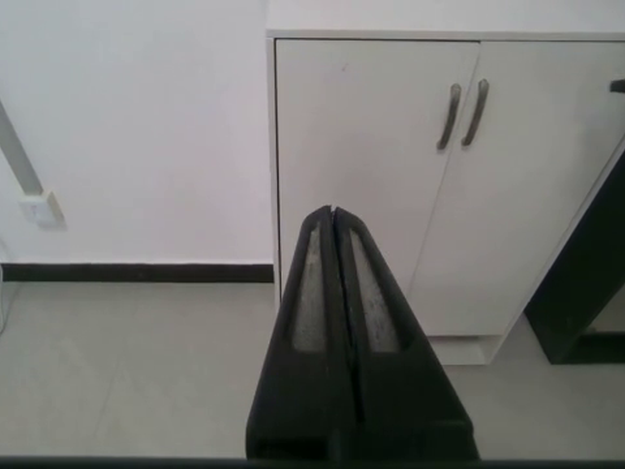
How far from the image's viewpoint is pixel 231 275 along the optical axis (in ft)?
4.105

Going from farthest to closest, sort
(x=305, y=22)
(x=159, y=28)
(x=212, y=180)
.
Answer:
(x=212, y=180) → (x=159, y=28) → (x=305, y=22)

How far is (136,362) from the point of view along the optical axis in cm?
108.0

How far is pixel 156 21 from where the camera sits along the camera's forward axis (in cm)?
78.7

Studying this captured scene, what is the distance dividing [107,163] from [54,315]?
1.622 ft

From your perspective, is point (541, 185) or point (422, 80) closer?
point (422, 80)

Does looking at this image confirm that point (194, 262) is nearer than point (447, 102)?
No

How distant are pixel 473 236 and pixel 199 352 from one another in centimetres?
73.6

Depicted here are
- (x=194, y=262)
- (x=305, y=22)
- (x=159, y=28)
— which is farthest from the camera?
(x=194, y=262)

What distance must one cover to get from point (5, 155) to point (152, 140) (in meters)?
0.332

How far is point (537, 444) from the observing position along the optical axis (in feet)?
3.290

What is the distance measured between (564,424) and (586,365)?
0.204 meters

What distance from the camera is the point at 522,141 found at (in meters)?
0.656

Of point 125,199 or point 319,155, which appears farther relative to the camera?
point 125,199

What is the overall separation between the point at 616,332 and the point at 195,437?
111.2 centimetres

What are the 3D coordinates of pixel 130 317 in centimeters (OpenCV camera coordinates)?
(-50.7, 23.0, 117.0)

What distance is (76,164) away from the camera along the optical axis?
985 mm

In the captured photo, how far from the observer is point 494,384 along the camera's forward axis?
1.104 meters

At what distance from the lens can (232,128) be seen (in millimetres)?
938

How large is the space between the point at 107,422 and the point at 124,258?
1.445 feet

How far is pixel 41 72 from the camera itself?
837mm

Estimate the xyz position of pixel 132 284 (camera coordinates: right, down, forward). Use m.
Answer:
(-0.535, 0.148, 1.245)

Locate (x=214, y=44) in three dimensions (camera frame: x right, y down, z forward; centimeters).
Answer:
(-19.0, -36.4, 81.9)
